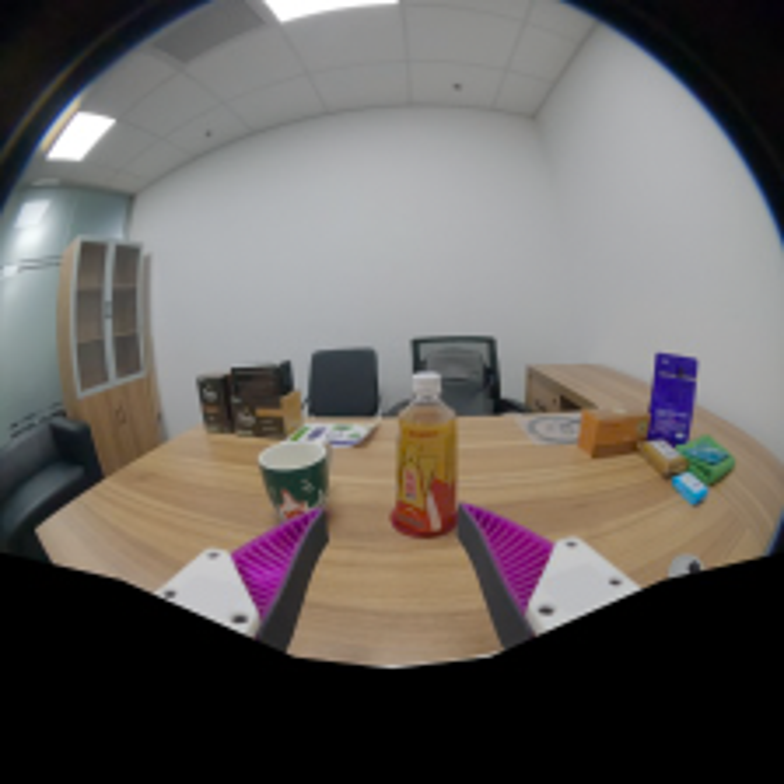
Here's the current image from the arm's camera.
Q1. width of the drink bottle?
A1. roughly 0.065 meters

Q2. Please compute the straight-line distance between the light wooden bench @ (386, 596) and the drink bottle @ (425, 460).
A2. About 0.150 meters.

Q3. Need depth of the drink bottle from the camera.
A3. 0.319 meters, roughly.

